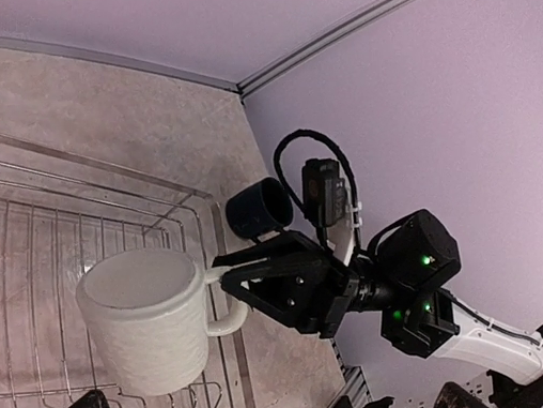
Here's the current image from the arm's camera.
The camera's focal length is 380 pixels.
What distance separates the spot at [61, 103] from the camera? Reply in plain English.
Around 446 mm.

Is the distance from the camera to the dish rack at [11, 289] smaller than the distance from the camera to the dark navy mug at [258, 208]?
yep

i need the depth for the spot at [140, 39]
Reply in plain English.
Approximately 582 mm.

Determine whether the spot at [65, 94] is positioned at a distance of less than 1000 mm from the camera.
yep

Which one is more in the foreground, the spot at [320, 209] or the spot at [87, 59]? Reply in plain English.
Looks like the spot at [320, 209].

depth of the spot at [441, 53]
Reply in plain English.
Roughly 687 mm.

The spot at [62, 335] — depth? Reply in plain English.
The spot at [62, 335] sits about 340 mm away.

